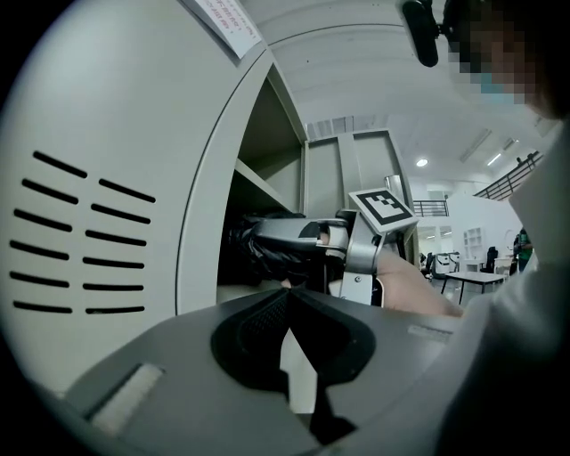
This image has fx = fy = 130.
Euclidean pixel <380, 191>–the locker shelf at <268, 189>	19.9 cm
the locker shelf at <268, 189> z-depth	26.7 cm
point-to-point distance pixel <373, 174>–pixel <385, 222>	24.0 cm
Distance (pixel <337, 113>, pixel <211, 235>)	136.1 cm
foreground pick, pixel <185, 181> vs pixel <373, 174>	pixel <185, 181>
depth excess of pixel <337, 113> over pixel <191, 290>	84.3 cm
